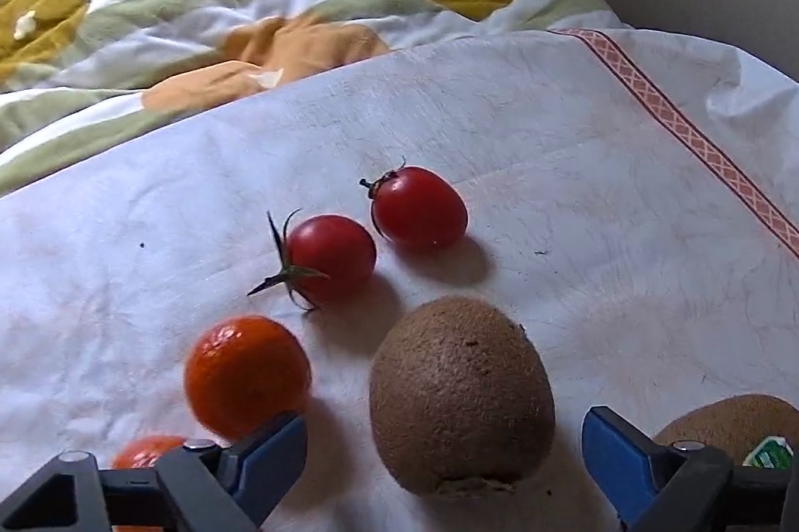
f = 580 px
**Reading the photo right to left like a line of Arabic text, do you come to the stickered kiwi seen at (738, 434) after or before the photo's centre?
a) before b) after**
a) before

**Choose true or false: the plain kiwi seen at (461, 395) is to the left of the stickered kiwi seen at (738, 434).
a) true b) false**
a) true

